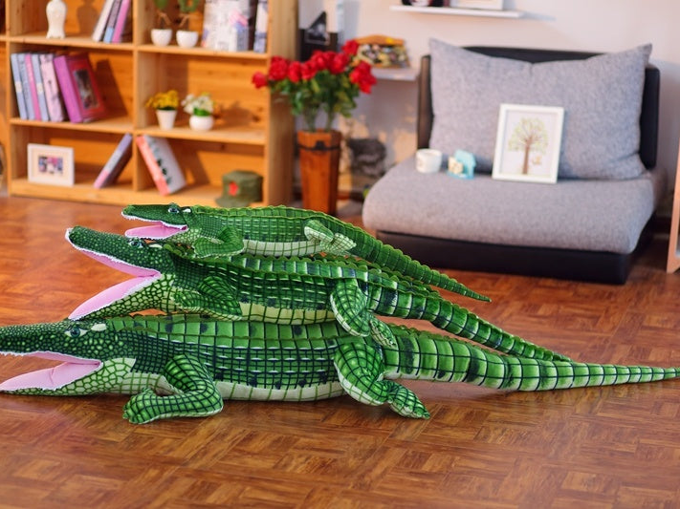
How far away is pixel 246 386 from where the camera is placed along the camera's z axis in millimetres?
3091

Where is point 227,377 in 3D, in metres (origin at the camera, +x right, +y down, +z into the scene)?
(-0.30, 0.33, 3.08)

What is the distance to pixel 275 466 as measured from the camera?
276 cm

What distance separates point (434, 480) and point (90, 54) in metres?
3.78

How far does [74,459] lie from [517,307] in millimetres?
1938

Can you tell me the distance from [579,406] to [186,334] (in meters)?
1.11

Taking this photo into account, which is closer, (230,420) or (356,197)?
(230,420)

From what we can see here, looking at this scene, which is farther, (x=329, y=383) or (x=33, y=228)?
(x=33, y=228)

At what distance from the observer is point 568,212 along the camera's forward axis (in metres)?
4.45

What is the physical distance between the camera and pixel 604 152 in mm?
4914

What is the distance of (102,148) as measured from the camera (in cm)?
592

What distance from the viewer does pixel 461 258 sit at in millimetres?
4583

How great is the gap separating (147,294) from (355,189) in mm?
2767

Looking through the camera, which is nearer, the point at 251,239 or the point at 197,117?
the point at 251,239

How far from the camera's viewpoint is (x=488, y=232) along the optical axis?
4.49 metres

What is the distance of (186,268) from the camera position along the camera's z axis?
3.11 meters

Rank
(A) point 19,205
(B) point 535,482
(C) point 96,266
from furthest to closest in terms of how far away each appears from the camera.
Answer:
(A) point 19,205
(C) point 96,266
(B) point 535,482

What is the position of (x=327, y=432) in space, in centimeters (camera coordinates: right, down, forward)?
(-3, 46, 298)

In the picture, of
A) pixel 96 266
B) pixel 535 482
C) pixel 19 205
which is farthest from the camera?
pixel 19 205

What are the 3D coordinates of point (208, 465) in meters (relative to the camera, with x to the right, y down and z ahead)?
(-0.31, 0.50, 2.74)

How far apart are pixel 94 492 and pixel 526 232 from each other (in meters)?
2.34

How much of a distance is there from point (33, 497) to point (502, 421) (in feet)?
4.12

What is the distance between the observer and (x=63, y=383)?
3.06 meters
